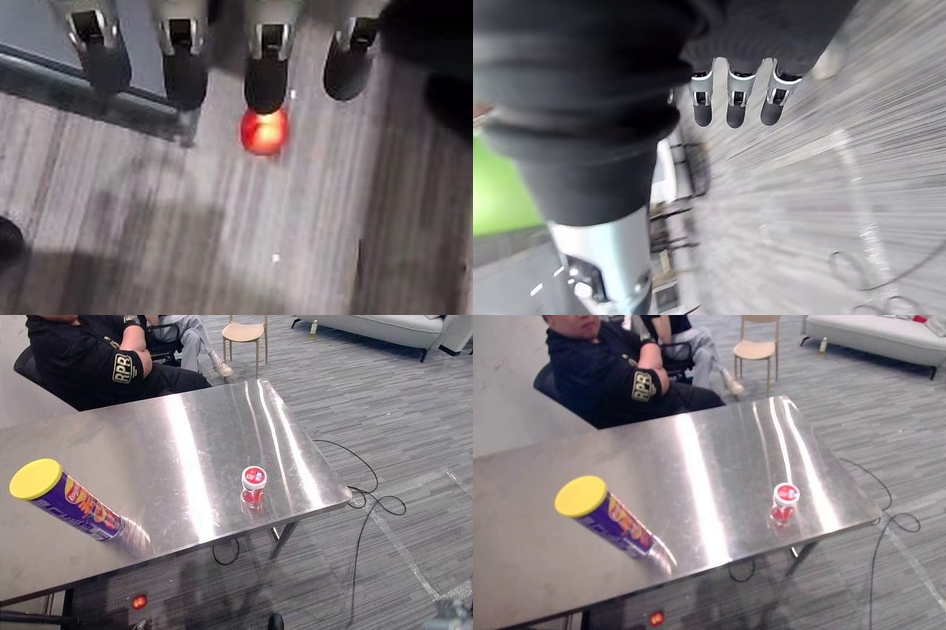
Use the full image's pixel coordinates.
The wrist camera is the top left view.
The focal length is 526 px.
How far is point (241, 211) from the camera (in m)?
0.623
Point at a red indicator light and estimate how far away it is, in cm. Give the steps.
Pixel: (264, 130)
Edge pixels: (241, 130), (288, 130)
Size in pixels = 288 − 241 = 47 px
Actual size ≈ 5.3 cm
Depth = focal length × actual size ÷ size in pixels = 526 × 5.3 ÷ 47 = 59.3 cm
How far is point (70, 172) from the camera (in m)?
0.567
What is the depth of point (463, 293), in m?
0.708
